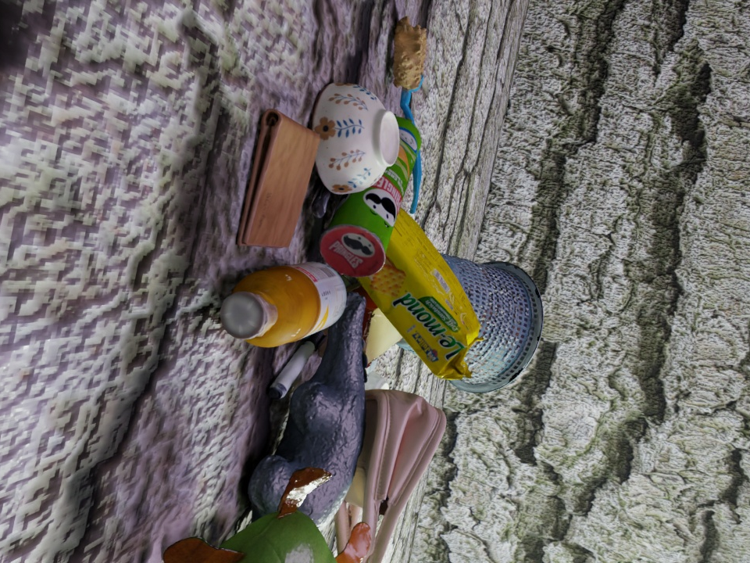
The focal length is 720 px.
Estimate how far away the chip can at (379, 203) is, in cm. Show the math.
Edges: (418, 131), (338, 273)
Real span across the line of sight ≈ 18.9 cm
Span in pixels = √((418 - 338)² + (273 - 131)²) = 163 px
Depth = focal length × real span / span in pixels = 720 × 18.9 / 163 = 83.5 cm
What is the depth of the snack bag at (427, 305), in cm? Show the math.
Edges: (400, 211), (469, 377)
Real span across the line of sight ≈ 23.2 cm
Span in pixels = √((469 - 400)² + (377 - 211)²) = 180 px
Depth = focal length × real span / span in pixels = 720 × 23.2 / 180 = 92.8 cm
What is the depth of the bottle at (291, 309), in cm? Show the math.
Edges: (220, 321), (345, 287)
Real span across the line of sight ≈ 11.4 cm
Span in pixels = √((345 - 220)² + (321 - 287)²) = 130 px
Depth = focal length × real span / span in pixels = 720 × 11.4 / 130 = 63.1 cm
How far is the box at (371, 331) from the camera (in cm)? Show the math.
Edges: (321, 355), (379, 309)
Real span across the line of sight ≈ 9.9 cm
Span in pixels = √((379 - 321)² + (355 - 309)²) = 74 px
Depth = focal length × real span / span in pixels = 720 × 9.9 / 74 = 96.3 cm
